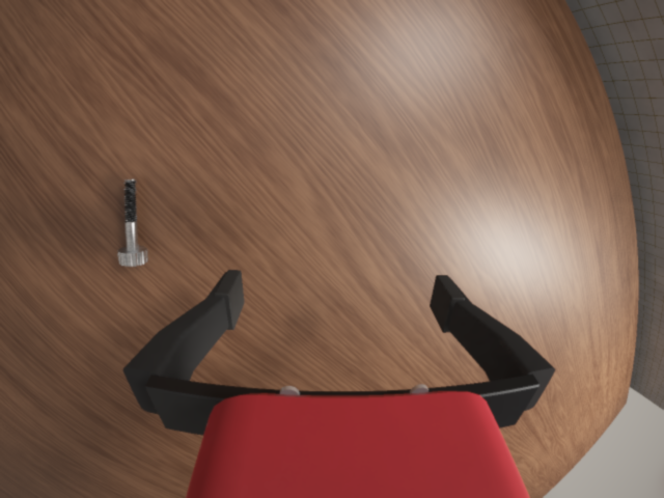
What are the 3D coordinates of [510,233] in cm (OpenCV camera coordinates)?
(15.9, -1.3, 24.9)

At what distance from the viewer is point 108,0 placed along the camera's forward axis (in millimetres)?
120

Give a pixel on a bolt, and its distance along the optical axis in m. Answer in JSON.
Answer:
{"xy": [132, 249], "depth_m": 0.159}

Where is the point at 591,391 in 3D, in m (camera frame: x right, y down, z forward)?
(0.535, 0.294, 0.447)

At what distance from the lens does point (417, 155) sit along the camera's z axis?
0.674ft

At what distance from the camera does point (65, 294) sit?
0.534 ft

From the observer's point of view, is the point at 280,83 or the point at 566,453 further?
the point at 566,453

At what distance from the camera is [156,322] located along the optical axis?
18.7 cm

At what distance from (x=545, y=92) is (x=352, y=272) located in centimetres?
24.6

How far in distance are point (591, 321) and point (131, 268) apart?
55.3 centimetres

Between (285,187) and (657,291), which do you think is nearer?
(285,187)

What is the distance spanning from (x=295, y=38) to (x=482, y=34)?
15.3cm

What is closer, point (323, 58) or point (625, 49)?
point (323, 58)

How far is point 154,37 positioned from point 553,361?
1.761ft

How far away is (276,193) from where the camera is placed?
18.8cm

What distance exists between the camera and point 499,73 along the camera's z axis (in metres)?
0.205

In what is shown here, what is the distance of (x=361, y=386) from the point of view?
0.813ft

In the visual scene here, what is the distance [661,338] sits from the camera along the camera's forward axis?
44.6cm
